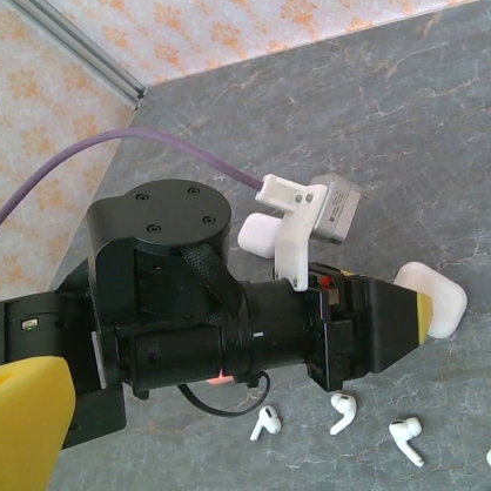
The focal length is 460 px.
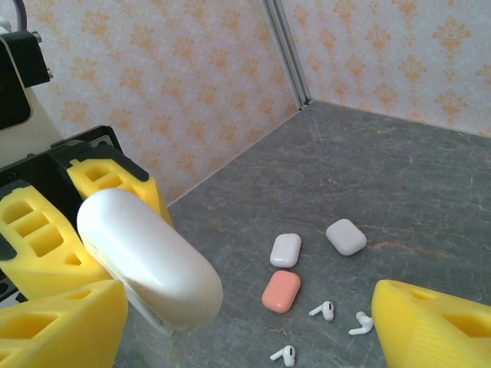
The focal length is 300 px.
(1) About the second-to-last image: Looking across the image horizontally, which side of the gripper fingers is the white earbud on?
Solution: right
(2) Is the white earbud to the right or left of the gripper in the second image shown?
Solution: right
